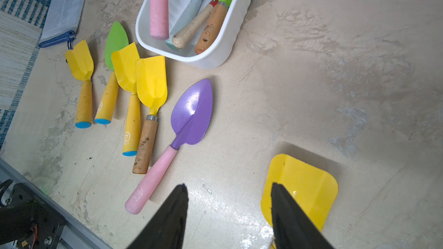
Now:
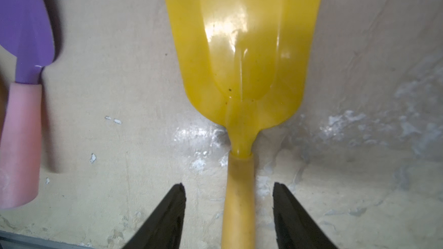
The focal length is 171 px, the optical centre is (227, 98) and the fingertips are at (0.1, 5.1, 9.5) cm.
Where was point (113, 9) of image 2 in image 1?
[236, 140]
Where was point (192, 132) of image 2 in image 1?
[250, 221]
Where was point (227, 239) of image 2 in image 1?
out of view
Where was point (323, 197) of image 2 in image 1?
out of view
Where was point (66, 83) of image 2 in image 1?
[191, 156]
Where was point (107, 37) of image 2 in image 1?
[227, 149]
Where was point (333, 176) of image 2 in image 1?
out of view
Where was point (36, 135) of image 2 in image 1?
[162, 175]
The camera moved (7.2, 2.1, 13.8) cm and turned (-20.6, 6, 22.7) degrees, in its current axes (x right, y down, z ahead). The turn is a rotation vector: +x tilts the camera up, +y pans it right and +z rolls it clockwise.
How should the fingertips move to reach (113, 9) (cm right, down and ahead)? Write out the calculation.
Same point in image 1: (236, 140)
Lens distortion: small
Corrected for the turn = (236, 140) rotated by (20.6, -6, -22.7) degrees = (222, 76)
Disparity in x = 222 - 113 = 109 px
Pixels from centre = 222 - 227 = -5 px
Depth = (focal length * move right - pixels from centre * move ahead) / disparity = (171 * 7.2 - (-5) * 13.8) / 109 = (1231.2 - (-69)) / 109 = 1300.2 / 109 = 11.9 cm
Right of the camera ≈ -8.0 cm
Down from the camera ≈ -5.8 cm
Offset = (right, down, depth) - fingertips = (-8.0, -5.8, 11.9) - (0.1, 5.1, 9.5) = (-8.1, -10.9, 2.4) cm
Between the fingers? no
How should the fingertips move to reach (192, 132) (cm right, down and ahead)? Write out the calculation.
Same point in image 1: (250, 221)
Lens distortion: small
Corrected for the turn = (250, 221) rotated by (20.6, -6, -22.7) degrees = (257, 133)
Disparity in x = 257 - 192 = 65 px
Pixels from centre = 257 - 227 = 30 px
Depth = (focal length * move right - pixels from centre * move ahead) / disparity = (171 * 7.2 - 30 * 13.8) / 65 = (1231.2 - 414) / 65 = 817.2 / 65 = 12.6 cm
Right of the camera ≈ -2.6 cm
Down from the camera ≈ 2.3 cm
Offset = (right, down, depth) - fingertips = (-2.6, 2.3, 12.6) - (0.1, 5.1, 9.5) = (-2.7, -2.8, 3.1) cm
Between the fingers? no
